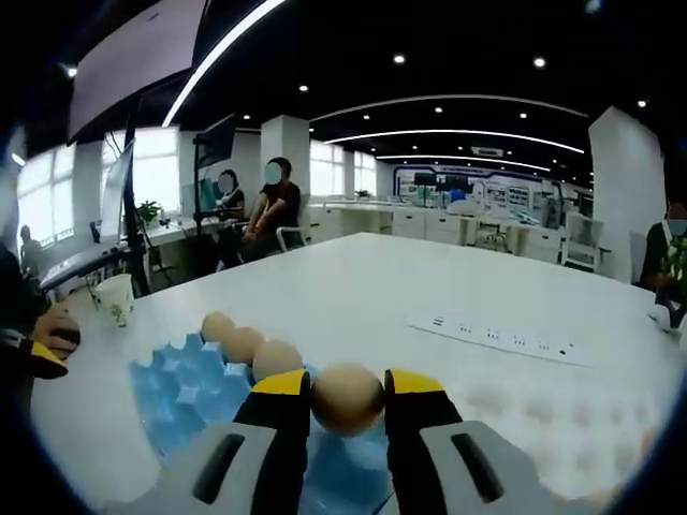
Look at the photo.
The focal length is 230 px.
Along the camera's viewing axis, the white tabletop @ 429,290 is 41.1 centimetres out.
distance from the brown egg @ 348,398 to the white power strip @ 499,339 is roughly 25.9 centimetres
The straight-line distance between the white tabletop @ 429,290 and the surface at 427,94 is 396.7 centimetres.
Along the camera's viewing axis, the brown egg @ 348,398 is 8.8 centimetres out.
